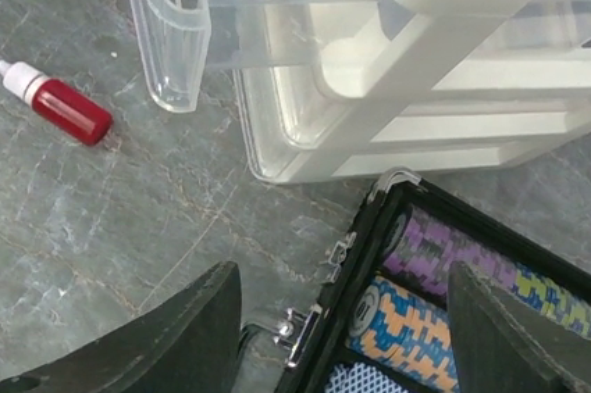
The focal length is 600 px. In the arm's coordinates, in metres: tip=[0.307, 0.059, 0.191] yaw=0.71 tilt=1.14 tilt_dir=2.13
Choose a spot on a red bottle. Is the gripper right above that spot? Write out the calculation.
Red bottle: at (47, 95)
Where the gripper would land: (239, 310)
Offset right in the image ≈ -0.100 m
Offset up in the image ≈ 0.102 m
Image right, in the arm's axes = (cos(yaw), sin(yaw)) = (cos(0.71), sin(0.71)) = (0.758, 0.652)
Image up, in the arm's axes = (-sin(yaw), cos(yaw)) = (-0.652, 0.758)
Move = offset right · image right + offset up · image up = -0.100 · (0.758, 0.652) + 0.102 · (-0.652, 0.758) = (-0.142, 0.012) m
New position = tip + move = (0.307, 0.059) + (-0.142, 0.012) = (0.165, 0.071) m
Length of the move = √((-0.142)² + 0.012²) = 0.143 m
Lined up (within 0.02 m)? 0.143 ≥ 0.02, so no
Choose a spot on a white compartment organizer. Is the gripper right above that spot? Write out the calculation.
White compartment organizer: at (441, 18)
Where the gripper would land: (239, 310)
Offset right in the image ≈ 0.023 m
Offset up in the image ≈ 0.066 m
Image right, in the arm's axes = (cos(yaw), sin(yaw)) = (cos(0.71), sin(0.71)) = (0.758, 0.652)
Image up, in the arm's axes = (-sin(yaw), cos(yaw)) = (-0.652, 0.758)
Move = offset right · image right + offset up · image up = 0.023 · (0.758, 0.652) + 0.066 · (-0.652, 0.758) = (-0.026, 0.065) m
New position = tip + move = (0.307, 0.059) + (-0.026, 0.065) = (0.281, 0.124) m
Length of the move = √((-0.026)² + 0.065²) = 0.070 m
Lined up (within 0.02 m)? 0.070 ≥ 0.02, so no
